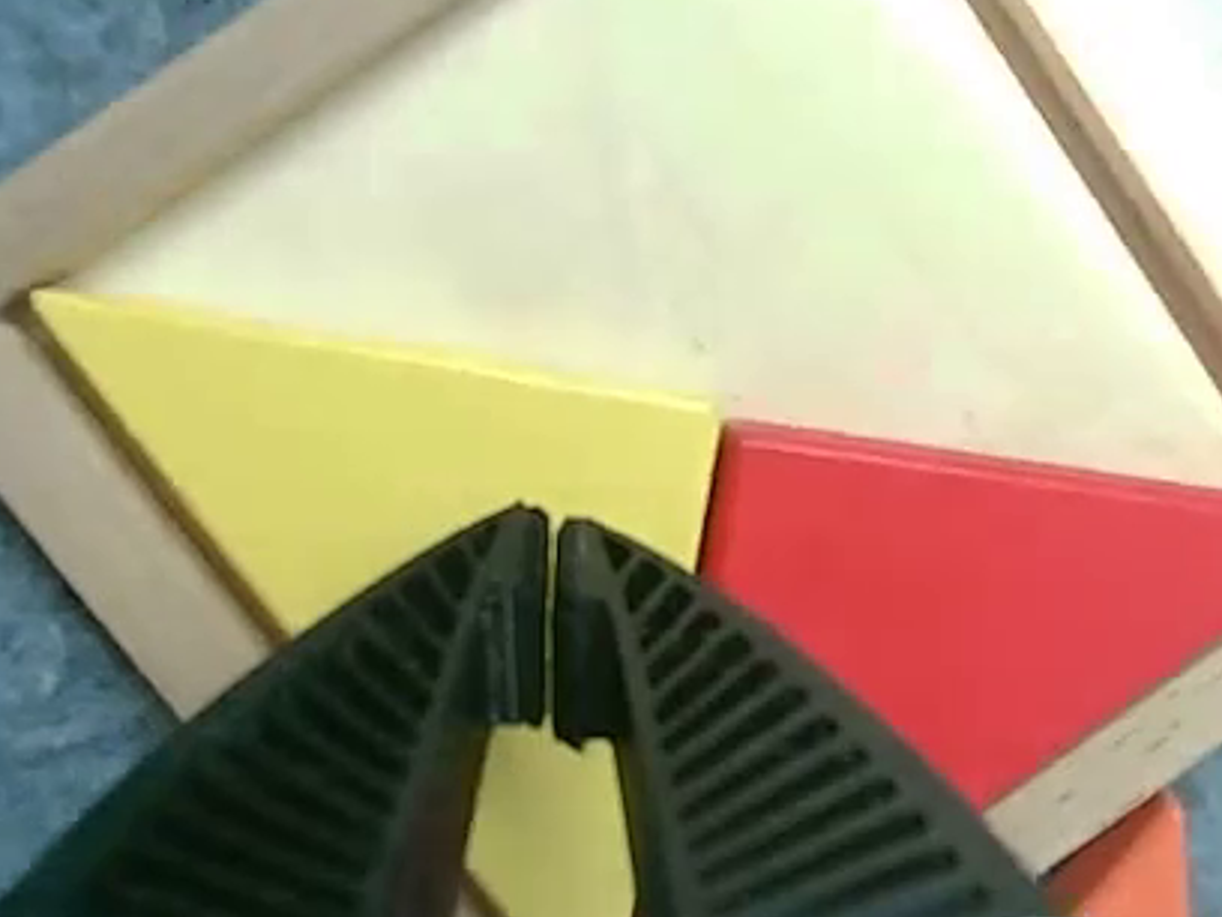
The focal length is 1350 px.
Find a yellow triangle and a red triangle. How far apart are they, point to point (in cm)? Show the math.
Yellow triangle: at (354, 448), depth ≈ 13.4 cm
Red triangle: at (968, 576), depth ≈ 14.0 cm
Gap across the image ≈ 6.4 cm
Depth gap = 14.0 - 13.4 = 0.6 cm
Total distance = sqrt(gap across the image^2 + depth gap^2) = sqrt(6.4^2 + 0.6^2) = 6.4 cm
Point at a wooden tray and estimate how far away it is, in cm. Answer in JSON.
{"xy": [295, 34], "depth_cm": 13.2}
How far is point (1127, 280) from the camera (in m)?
0.148
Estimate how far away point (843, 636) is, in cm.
14.0
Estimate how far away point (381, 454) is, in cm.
13.4
